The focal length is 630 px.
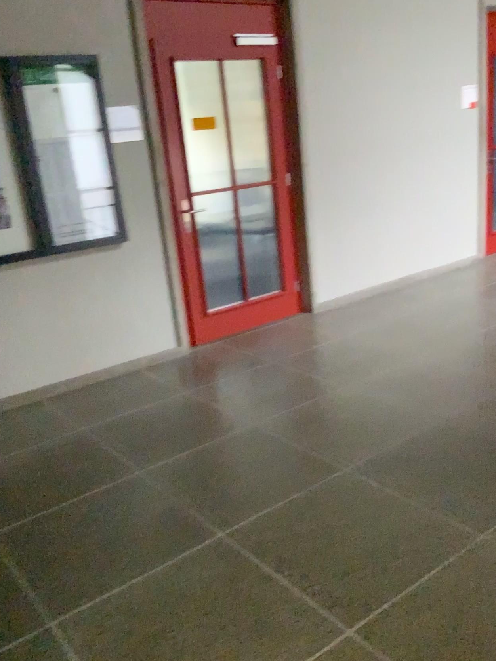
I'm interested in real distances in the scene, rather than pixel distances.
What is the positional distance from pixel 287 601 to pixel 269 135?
12.3ft

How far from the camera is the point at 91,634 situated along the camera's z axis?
6.59 feet

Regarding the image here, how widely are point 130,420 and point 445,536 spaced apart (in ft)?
6.30

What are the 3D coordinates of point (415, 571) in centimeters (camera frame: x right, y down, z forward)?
(57, 82, 213)

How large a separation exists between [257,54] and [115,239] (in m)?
1.81

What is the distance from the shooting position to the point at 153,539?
2.46 metres

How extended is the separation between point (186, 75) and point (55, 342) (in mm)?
2036

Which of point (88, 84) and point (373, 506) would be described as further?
point (88, 84)

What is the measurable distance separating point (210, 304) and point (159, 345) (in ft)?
1.87

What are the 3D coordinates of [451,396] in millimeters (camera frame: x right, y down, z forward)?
(1129, 367, 3499)

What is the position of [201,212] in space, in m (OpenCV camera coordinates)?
(-0.34, -0.87, 4.70)

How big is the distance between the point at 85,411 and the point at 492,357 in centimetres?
254

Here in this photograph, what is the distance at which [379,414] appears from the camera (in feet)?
11.0

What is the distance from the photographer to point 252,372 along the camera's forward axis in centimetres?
414

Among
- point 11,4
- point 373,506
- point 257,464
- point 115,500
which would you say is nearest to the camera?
point 373,506

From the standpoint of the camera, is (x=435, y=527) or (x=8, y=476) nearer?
(x=435, y=527)

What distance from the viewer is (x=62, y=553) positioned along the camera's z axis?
2.43m

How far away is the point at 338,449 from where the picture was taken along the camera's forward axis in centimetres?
304

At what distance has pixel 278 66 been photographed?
486 centimetres

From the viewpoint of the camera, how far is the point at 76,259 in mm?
4092

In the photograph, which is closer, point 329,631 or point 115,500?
point 329,631

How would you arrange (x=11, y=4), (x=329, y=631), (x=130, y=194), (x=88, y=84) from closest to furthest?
(x=329, y=631), (x=11, y=4), (x=88, y=84), (x=130, y=194)

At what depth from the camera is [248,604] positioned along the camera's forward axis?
2.06 metres
